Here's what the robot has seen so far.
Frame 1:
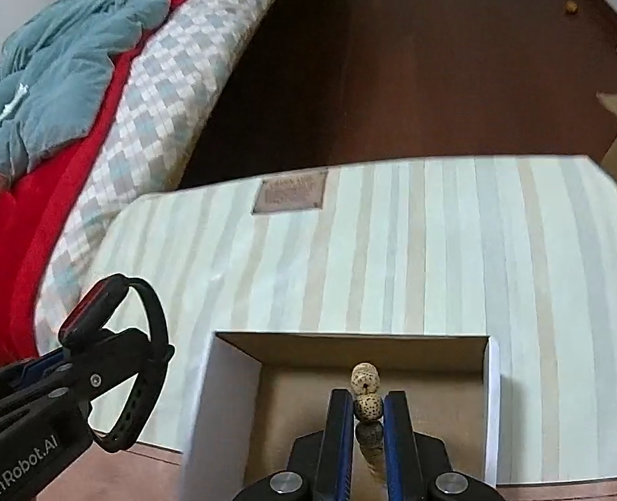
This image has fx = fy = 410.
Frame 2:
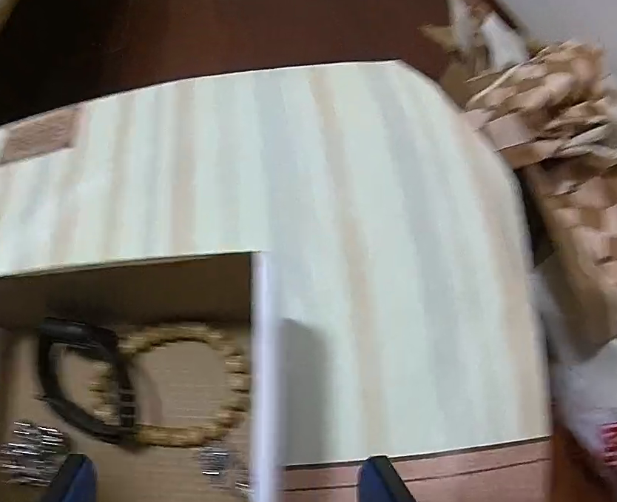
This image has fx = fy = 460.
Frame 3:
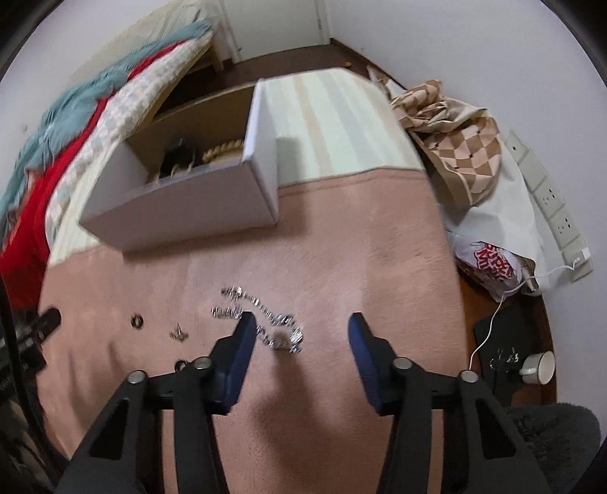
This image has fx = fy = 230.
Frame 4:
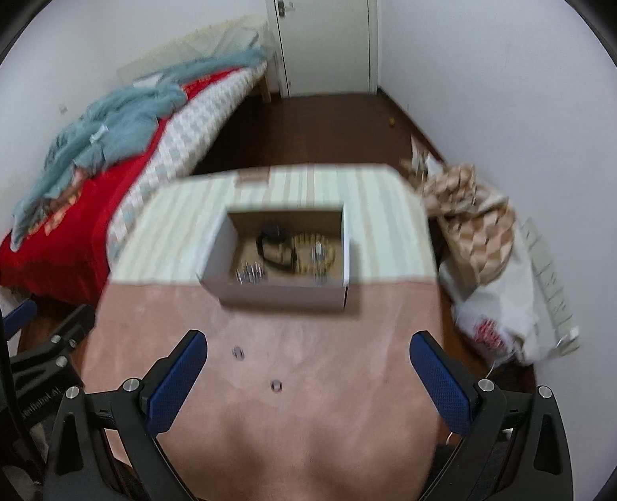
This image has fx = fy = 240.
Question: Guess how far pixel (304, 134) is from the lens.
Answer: 151.8cm.

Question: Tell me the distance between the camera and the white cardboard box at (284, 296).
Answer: 30.5cm.

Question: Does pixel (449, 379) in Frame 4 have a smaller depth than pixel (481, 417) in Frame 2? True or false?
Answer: True.

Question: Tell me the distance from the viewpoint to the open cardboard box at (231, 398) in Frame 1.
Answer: 27.3cm.

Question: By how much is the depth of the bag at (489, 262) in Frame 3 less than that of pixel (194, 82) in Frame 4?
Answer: 85.9cm.

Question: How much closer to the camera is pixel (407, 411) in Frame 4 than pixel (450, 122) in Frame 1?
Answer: 77.7cm.

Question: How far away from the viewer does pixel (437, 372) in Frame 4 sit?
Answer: 7.5cm.

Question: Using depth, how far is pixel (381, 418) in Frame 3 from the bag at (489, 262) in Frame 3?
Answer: 48.8cm.

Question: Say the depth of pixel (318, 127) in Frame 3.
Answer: 22.9cm.

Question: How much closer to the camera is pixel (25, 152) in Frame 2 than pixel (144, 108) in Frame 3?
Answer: 19.2cm.

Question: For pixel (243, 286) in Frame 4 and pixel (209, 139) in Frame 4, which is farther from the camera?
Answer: Pixel (209, 139) in Frame 4.

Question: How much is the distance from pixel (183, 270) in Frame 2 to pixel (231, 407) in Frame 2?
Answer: 7.4cm.

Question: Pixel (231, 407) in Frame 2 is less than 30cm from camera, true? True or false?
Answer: True.

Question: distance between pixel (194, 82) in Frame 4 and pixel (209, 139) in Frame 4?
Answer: 103.1cm.

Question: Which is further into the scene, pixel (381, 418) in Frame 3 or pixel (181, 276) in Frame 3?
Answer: Pixel (181, 276) in Frame 3.

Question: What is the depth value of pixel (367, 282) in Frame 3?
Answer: 15.4cm.

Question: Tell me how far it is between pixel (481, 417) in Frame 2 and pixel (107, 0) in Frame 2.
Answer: 158.3cm.

